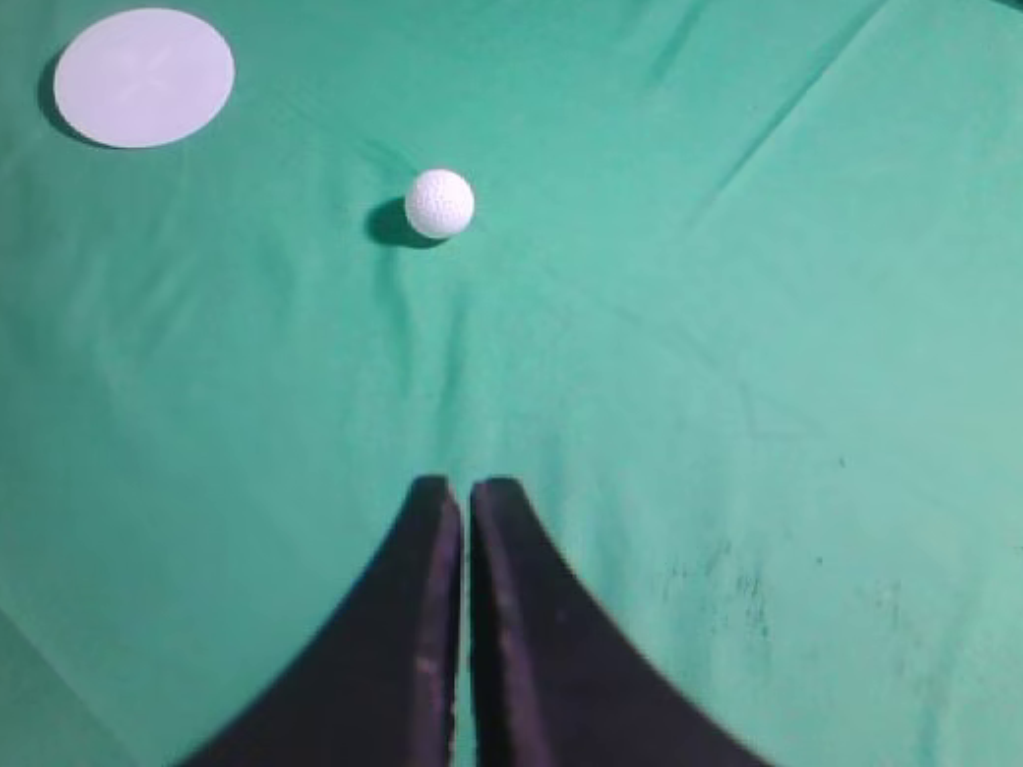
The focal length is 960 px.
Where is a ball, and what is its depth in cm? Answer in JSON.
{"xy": [441, 195], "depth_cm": 54.1}
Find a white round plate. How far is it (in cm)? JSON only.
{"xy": [142, 77], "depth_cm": 65.9}
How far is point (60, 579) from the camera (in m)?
0.46
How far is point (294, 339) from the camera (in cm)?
53.9
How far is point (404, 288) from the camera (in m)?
0.56
